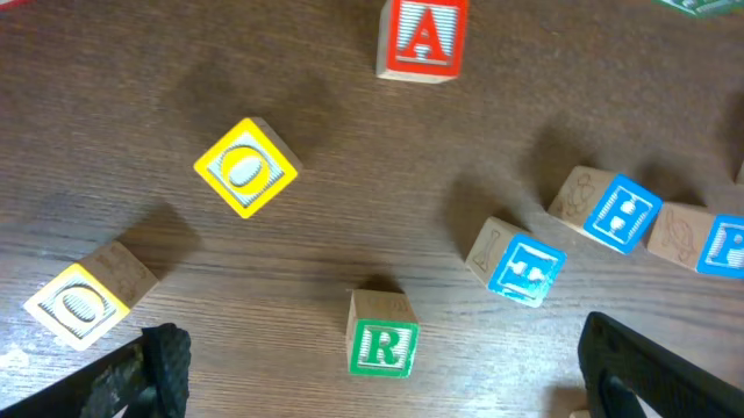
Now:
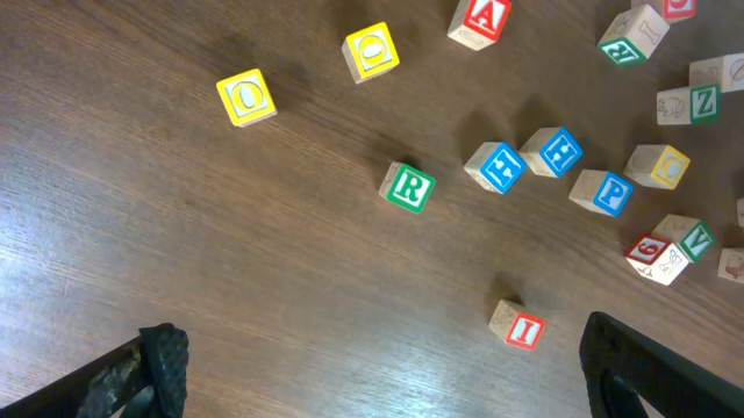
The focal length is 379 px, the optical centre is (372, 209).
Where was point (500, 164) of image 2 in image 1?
[520, 266]
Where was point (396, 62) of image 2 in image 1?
[292, 172]
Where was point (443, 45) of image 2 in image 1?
[376, 94]
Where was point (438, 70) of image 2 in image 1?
[381, 134]
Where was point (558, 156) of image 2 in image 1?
[619, 221]
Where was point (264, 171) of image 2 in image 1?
hidden
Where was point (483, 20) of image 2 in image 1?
[421, 46]
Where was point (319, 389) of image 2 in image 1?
out of view
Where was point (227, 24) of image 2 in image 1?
[32, 185]
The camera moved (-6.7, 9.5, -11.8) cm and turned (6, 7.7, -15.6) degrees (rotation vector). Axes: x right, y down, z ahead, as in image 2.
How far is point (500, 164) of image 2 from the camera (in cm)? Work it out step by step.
In image 1: (520, 266)
Lens distortion: small
Without the rotation = (520, 266) rotated by (-6, -7.7, 15.6) degrees = (442, 335)
Shift in y = 335 - 164 = 171 px
Pixels from centre = 335 - 209 = 126 px
Depth = (focal length * move down - pixels from centre * move ahead) / shift = (379 * 9.5 - 126 * (-11.8)) / 171 = (3600.5 - (-1486.8)) / 171 = 5087.3 / 171 = 29.8 cm
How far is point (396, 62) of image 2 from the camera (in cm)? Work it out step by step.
In image 1: (292, 172)
Lens distortion: small
Without the rotation = (292, 172) rotated by (-6, -7.7, 15.6) degrees = (246, 183)
Shift in x = 246 - 396 = -150 px
Pixels from centre = 246 - 372 = -126 px
Depth = (focal length * move right - pixels from centre * move ahead) / shift = (379 * (-6.7) - (-126) * (-11.8)) / (-150) = (-2539.3 - 1486.8) / (-150) = -4026.1 / (-150) = 26.8 cm
